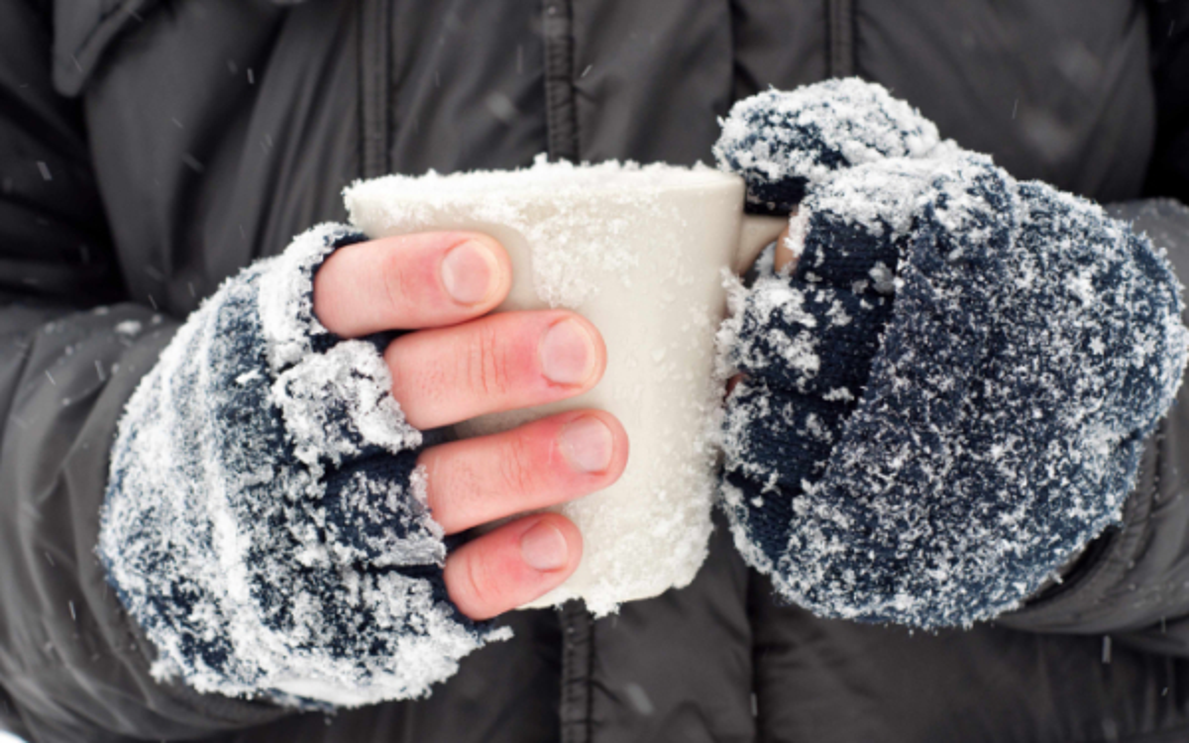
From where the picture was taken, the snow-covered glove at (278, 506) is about 0.172 m away.
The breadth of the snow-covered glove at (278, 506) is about 0.094 m.
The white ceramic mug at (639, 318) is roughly 0.085 m across.
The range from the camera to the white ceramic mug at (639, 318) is 0.157 m.
